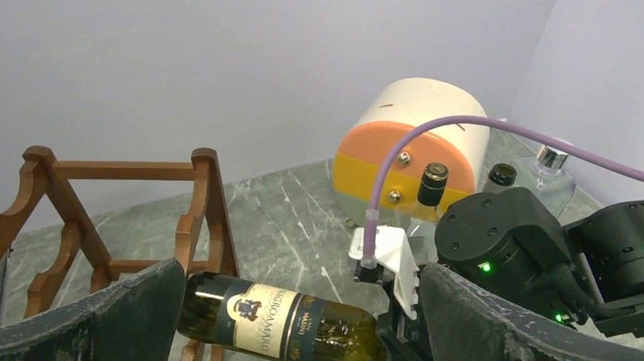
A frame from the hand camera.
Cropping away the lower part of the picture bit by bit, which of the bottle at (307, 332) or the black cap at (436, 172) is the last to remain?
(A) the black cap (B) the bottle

(A) the black cap

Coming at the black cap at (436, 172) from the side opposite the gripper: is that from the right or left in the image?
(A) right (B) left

(A) right

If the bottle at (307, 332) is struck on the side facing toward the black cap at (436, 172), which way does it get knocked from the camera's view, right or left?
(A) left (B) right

(A) left

